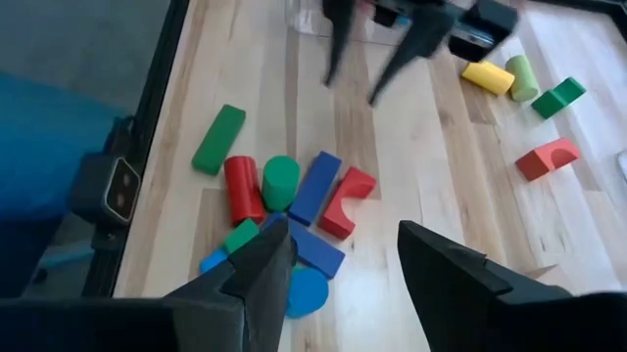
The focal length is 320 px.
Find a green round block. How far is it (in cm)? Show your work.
Pixel: (281, 183)
Edge pixels: (263, 182), (298, 185)
Apparent size = sqrt((298 - 263)^2 + (185 - 182)^2) = 35 px
True size ≈ 2.8 cm
Depth = focal length * true size / apparent size = 320 * 2.8 / 35 = 25.6 cm
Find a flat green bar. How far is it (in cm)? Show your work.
Pixel: (217, 139)
Edge pixels: (207, 133), (230, 146)
Apparent size = sqrt((230 - 207)^2 + (146 - 133)^2) = 26 px
True size ≈ 2.5 cm
Depth = focal length * true size / apparent size = 320 * 2.5 / 26 = 30.8 cm
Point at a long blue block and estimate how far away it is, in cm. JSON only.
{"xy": [313, 188], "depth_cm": 30.5}
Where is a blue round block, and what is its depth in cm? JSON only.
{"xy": [306, 291], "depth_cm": 21.8}
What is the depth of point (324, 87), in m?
0.382
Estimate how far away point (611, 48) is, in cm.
54.2
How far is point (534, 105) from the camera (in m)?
0.435
